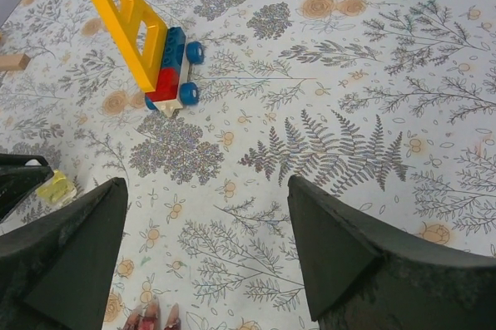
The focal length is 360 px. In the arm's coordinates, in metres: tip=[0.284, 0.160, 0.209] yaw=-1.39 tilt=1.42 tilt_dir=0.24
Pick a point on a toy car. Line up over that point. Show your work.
Toy car: at (172, 74)
Spot straight below the gripper: (291, 271)
Error right in the image ≈ -0.101 m
Error up in the image ≈ 0.213 m
Image right, in the arm's axes = (cos(yaw), sin(yaw)) = (cos(-1.39), sin(-1.39)) = (0.180, -0.984)
Image up, in the arm's axes = (-sin(yaw), cos(yaw)) = (0.984, 0.180)
Move = error right × image right + error up × image up = -0.101 × (0.180, -0.984) + 0.213 × (0.984, 0.180) = (0.191, 0.138) m
Target = tip + move = (0.284, 0.160) + (0.191, 0.138) = (0.475, 0.298) m
Length of the move = √(0.191² + 0.138²) = 0.236 m
Lined up before moving (within 0.02 m)? 0.236 ≥ 0.02, so no
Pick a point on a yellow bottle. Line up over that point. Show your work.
Yellow bottle: at (57, 186)
Spot straight below the gripper: (291, 271)
Error right in the image ≈ -0.244 m
Error up in the image ≈ 0.100 m
Image right, in the arm's axes = (cos(yaw), sin(yaw)) = (cos(-1.39), sin(-1.39)) = (0.180, -0.984)
Image up, in the arm's axes = (-sin(yaw), cos(yaw)) = (0.984, 0.180)
Move = error right × image right + error up × image up = -0.244 × (0.180, -0.984) + 0.100 × (0.984, 0.180) = (0.054, 0.258) m
Target = tip + move = (0.284, 0.160) + (0.054, 0.258) = (0.338, 0.418) m
Length of the move = √(0.054² + 0.258²) = 0.264 m
Lined up before moving (within 0.02 m)? 0.264 ≥ 0.02, so no
